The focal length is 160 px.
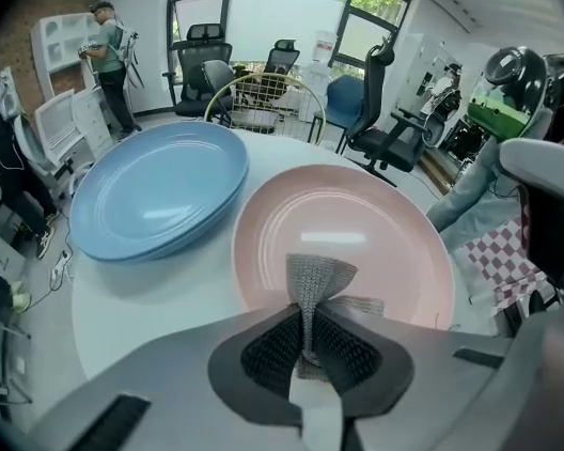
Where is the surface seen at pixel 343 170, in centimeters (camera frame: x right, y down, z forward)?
(8.6, -7.9, 21.1)

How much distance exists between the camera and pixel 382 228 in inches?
7.85

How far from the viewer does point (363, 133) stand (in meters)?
1.013

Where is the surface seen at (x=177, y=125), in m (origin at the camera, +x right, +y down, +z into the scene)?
(-0.180, -0.165, 0.227)

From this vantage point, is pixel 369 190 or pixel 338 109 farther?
pixel 338 109

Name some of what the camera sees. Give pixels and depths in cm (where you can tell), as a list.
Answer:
- round white worktop [143,305]
- pink plate [335,220]: 20.1 cm
- blue plate [158,188]: 19.4 cm
- cloth [318,275]

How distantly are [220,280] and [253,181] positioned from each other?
5.43 inches

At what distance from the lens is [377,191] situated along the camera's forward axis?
0.210m

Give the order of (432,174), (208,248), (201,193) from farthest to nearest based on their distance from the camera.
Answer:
(432,174) → (201,193) → (208,248)

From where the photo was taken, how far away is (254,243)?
0.165 m

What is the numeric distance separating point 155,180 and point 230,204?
14.0 cm

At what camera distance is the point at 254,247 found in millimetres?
164

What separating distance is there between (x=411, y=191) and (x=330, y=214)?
1876 mm

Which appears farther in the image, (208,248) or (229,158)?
(229,158)

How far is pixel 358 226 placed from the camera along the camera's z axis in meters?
0.200

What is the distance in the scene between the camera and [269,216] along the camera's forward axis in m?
0.185

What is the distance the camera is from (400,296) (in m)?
0.145

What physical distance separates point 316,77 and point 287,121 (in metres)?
0.711
